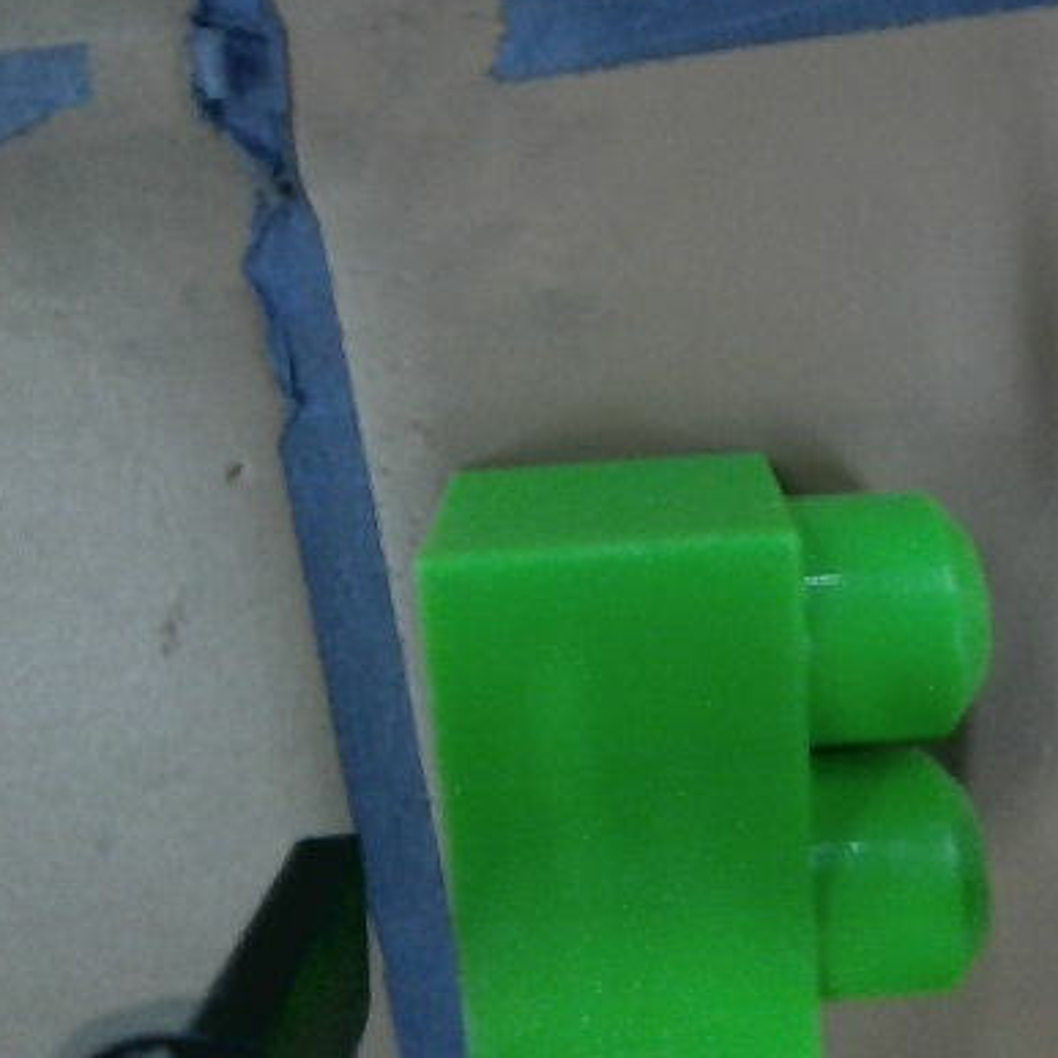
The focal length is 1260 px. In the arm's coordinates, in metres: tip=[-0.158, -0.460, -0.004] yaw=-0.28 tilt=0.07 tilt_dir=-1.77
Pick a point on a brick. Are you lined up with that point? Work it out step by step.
Brick: at (619, 758)
Spot straight below the gripper: (747, 868)
Gap right in the picture ≈ -0.015 m
Gap up in the picture ≈ 0.028 m
Picture right, in the arm's axes = (cos(yaw), sin(yaw)) = (cos(-0.28), sin(-0.28)) = (0.961, -0.276)
Picture up, in the arm's axes = (-sin(yaw), cos(yaw)) = (0.276, 0.961)
Move = gap right × picture right + gap up × picture up = -0.015 × (0.961, -0.276) + 0.028 × (0.276, 0.961) = (-0.007, 0.031) m
Target = tip + move = (-0.158, -0.460) + (-0.007, 0.031) = (-0.165, -0.429) m
Distance to move = √((-0.007)² + 0.031²) = 0.032 m
Lined up (within 0.02 m)? 0.032 ≥ 0.02, so no
